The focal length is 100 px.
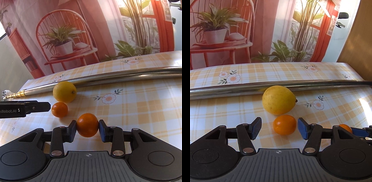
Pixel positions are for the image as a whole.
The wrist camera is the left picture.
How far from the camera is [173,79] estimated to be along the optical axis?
190 mm

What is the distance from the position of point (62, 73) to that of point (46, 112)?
0.677 feet

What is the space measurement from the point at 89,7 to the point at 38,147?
0.633 metres

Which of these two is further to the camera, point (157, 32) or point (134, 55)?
point (134, 55)

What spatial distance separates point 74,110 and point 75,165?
0.193 meters

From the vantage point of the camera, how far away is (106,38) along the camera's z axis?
1.872ft

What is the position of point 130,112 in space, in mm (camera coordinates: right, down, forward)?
(73, 38, 182)

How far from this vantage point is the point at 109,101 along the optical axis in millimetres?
219

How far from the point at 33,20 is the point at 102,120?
2.624 ft

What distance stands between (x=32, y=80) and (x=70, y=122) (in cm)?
46.5

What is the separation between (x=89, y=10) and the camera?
1.495 ft

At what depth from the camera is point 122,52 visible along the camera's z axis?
0.597m

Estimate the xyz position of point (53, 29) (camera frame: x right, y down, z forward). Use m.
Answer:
(-0.243, -0.416, 0.580)

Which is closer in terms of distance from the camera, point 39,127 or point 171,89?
point 171,89

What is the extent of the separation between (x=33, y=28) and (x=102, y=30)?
1.647 ft

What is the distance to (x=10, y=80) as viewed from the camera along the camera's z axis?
3.438ft

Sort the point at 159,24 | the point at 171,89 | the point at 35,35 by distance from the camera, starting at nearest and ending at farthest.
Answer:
1. the point at 171,89
2. the point at 159,24
3. the point at 35,35

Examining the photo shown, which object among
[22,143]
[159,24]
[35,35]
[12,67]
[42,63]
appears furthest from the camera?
[12,67]

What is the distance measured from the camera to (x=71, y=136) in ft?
0.300

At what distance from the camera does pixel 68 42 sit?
63.6 centimetres

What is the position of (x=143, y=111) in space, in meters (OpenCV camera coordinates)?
(0.095, 0.036, 0.172)

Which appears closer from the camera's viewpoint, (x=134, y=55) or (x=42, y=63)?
(x=134, y=55)

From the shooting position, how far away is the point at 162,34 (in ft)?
1.372
